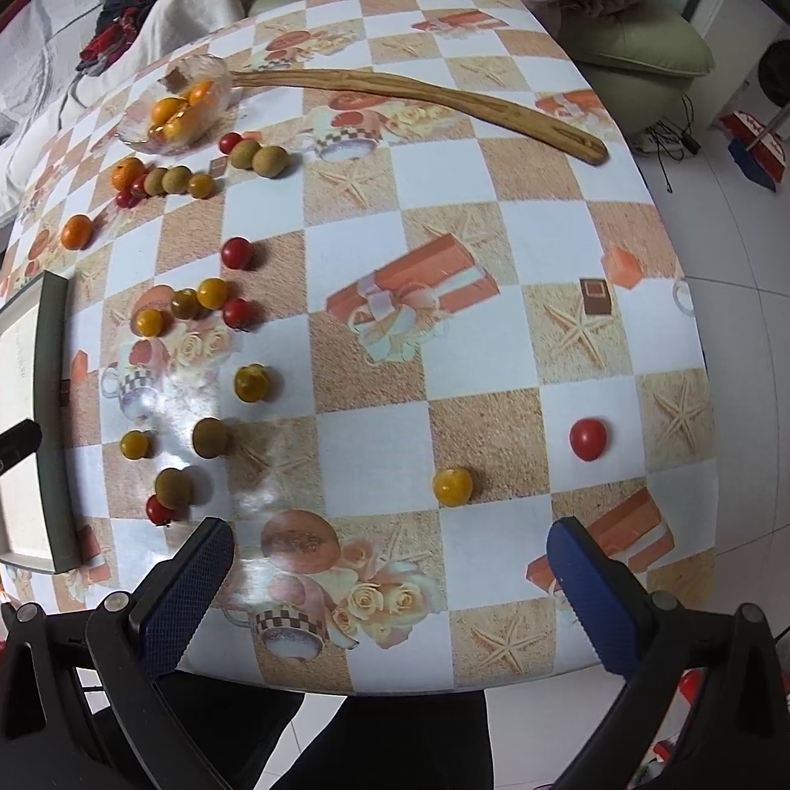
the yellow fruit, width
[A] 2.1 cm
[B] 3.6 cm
A
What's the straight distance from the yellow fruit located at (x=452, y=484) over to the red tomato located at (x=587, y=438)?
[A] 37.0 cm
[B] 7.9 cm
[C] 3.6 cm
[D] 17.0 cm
B
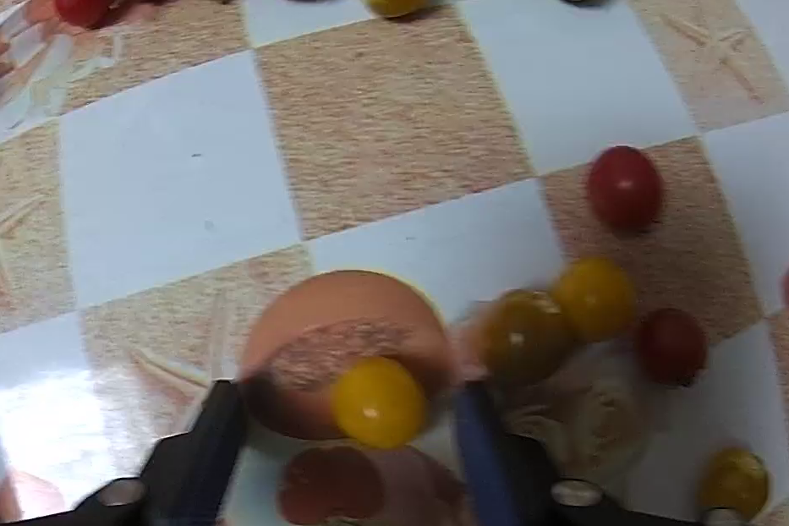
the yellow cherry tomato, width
2.1 cm
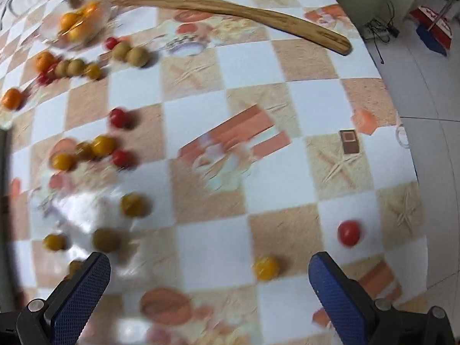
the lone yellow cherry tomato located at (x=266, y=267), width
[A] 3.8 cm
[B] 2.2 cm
B
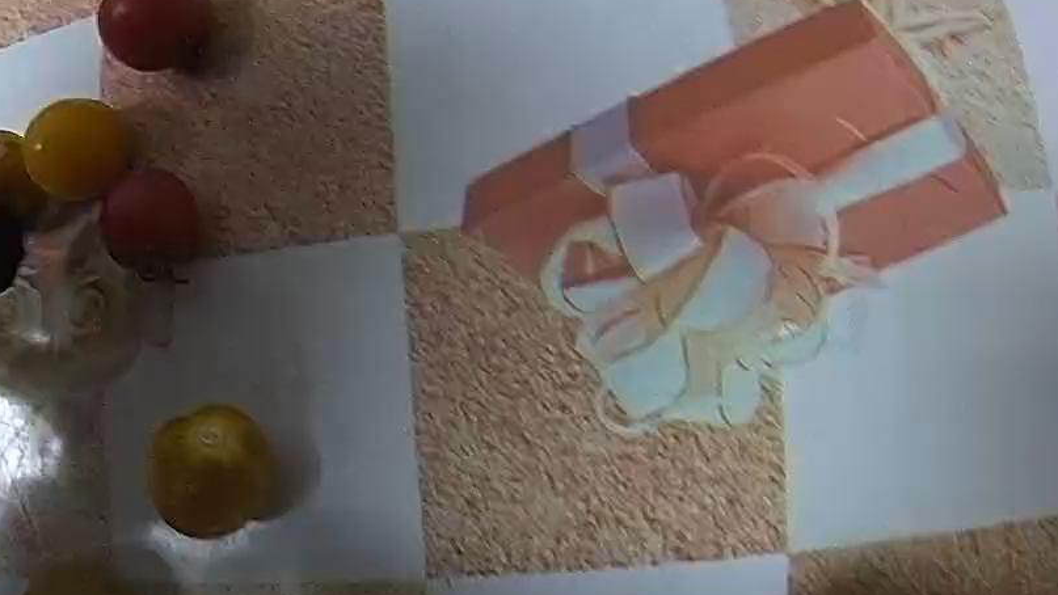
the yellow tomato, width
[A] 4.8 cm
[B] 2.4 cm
B
